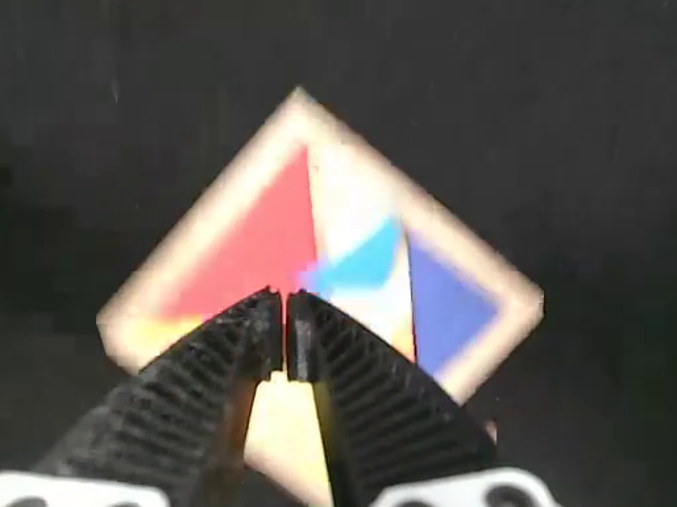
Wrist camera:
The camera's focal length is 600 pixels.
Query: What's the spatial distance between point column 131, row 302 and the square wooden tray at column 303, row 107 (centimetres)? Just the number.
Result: 10.4
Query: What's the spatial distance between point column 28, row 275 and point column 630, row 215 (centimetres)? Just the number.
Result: 24.3
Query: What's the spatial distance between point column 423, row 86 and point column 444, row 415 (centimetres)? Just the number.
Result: 16.4
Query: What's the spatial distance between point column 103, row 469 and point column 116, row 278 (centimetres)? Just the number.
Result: 16.9
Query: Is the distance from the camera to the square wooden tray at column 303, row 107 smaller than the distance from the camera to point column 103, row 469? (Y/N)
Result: N.
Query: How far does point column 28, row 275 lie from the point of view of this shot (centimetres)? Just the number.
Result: 24.0
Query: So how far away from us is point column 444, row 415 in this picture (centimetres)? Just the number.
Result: 9.5
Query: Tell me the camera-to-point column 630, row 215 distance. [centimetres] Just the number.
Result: 24.4
